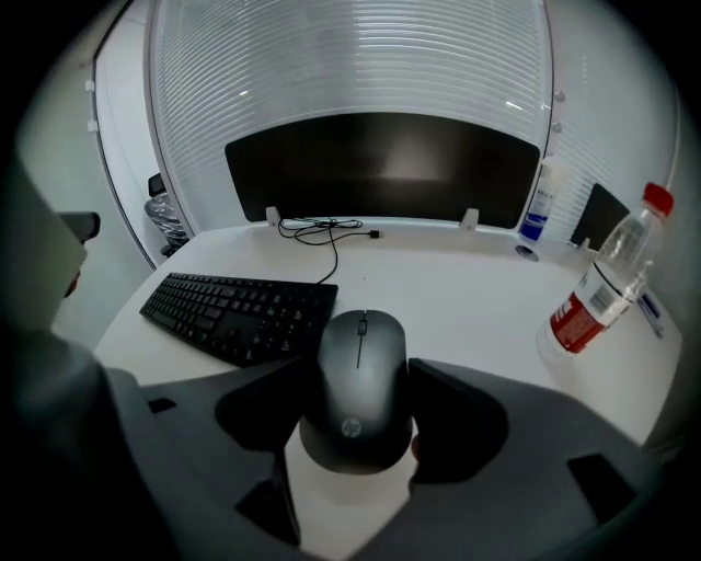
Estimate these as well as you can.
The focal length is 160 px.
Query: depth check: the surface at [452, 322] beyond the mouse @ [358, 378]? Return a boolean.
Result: true
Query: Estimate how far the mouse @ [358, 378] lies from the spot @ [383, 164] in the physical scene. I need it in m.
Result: 0.393
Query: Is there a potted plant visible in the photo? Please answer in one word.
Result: No
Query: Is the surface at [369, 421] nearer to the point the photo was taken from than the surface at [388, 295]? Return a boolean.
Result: true
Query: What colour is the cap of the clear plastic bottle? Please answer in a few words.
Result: Red
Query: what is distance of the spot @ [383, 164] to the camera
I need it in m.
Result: 0.319
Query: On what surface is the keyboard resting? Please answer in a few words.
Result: A white desk
